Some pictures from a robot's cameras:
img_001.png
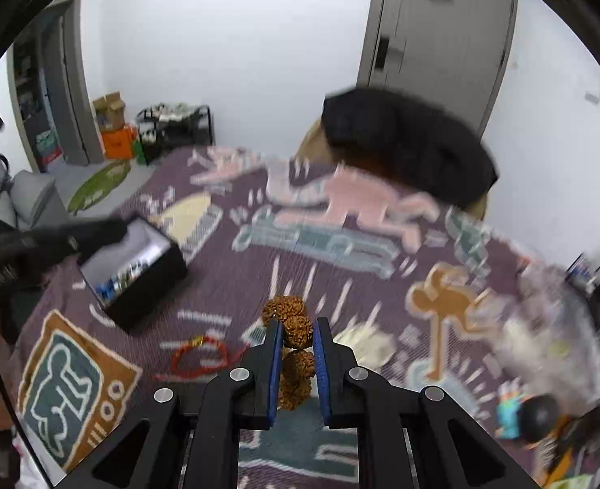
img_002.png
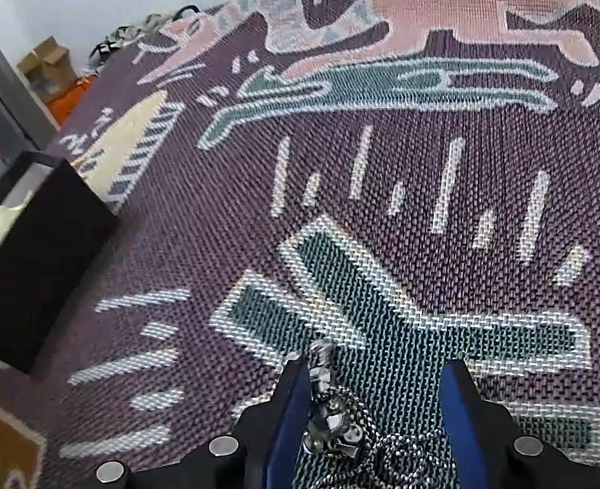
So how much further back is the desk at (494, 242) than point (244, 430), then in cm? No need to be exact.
6 centimeters.

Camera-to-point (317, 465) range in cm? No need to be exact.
Point (317, 465) sits about 12 centimeters away.

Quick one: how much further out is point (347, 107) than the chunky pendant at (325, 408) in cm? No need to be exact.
Point (347, 107) is farther by 10 centimeters.

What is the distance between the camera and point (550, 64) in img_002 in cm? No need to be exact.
Roughly 20 centimeters from the viewpoint.

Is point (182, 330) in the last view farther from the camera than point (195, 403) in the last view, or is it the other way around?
Point (182, 330) in the last view.

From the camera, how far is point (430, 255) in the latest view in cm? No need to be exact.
Somewhere near 15 centimeters.

